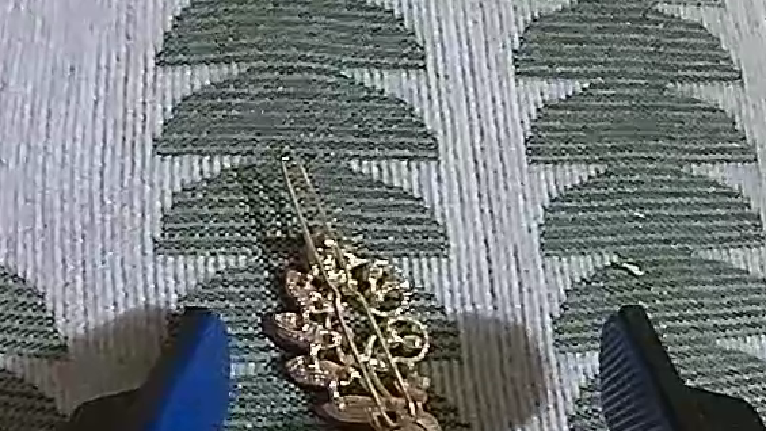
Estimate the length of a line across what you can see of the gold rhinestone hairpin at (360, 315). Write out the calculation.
Actual size ≈ 2.2 cm
Edge pixels: (288, 352), (410, 290)
Size in the image = √((410 − 288)² + (352 − 290)²) = 137 px
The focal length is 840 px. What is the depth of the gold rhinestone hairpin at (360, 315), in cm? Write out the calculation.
Depth = focal length × actual size / size in the image = 840 × 2.2 / 137 = 13.5 cm
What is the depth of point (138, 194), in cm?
13.4
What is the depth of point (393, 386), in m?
0.128
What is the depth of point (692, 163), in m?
0.153
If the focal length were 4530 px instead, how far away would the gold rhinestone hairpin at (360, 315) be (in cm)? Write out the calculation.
Depth = focal length × actual size / size in the image = 4530 × 2.2 / 137 = 72.7 cm
